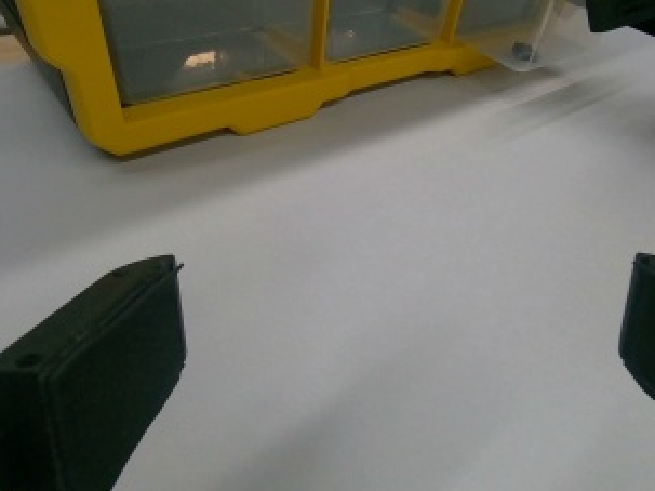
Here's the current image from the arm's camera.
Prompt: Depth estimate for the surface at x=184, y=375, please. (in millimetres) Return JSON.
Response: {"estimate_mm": 160}

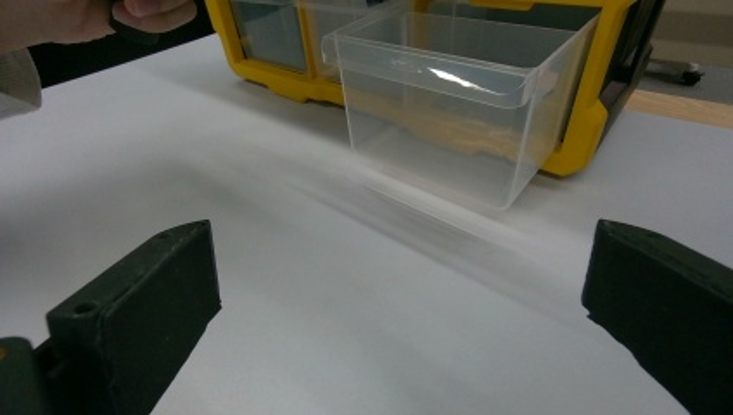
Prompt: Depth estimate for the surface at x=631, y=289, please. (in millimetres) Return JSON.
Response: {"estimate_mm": 65}

